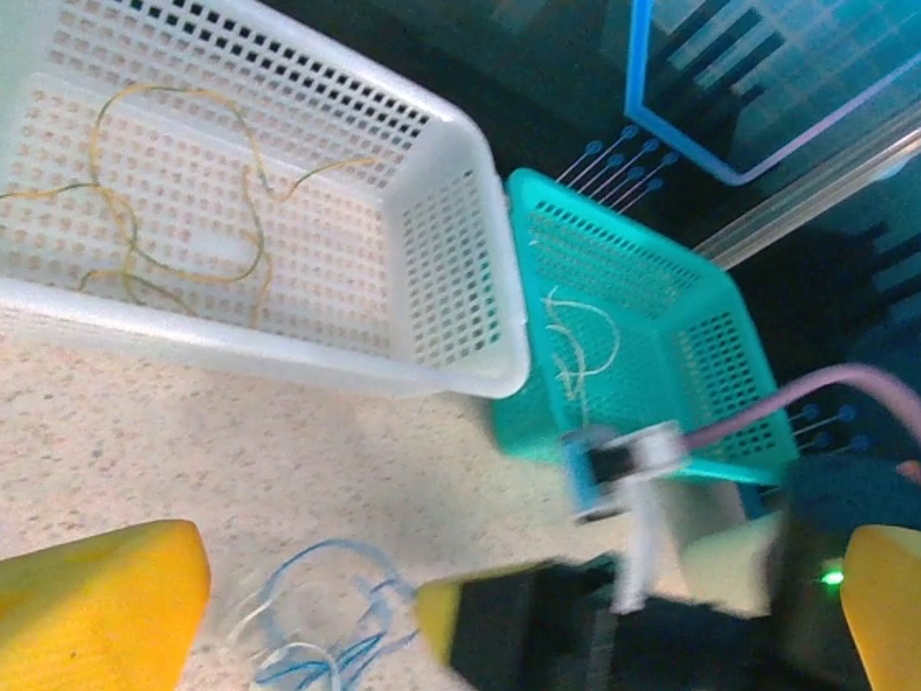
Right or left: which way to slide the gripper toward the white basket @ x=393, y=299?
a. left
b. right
a.

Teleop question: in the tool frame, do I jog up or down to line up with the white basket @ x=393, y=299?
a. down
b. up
a.

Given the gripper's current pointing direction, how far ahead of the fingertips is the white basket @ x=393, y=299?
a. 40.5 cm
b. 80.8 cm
a.

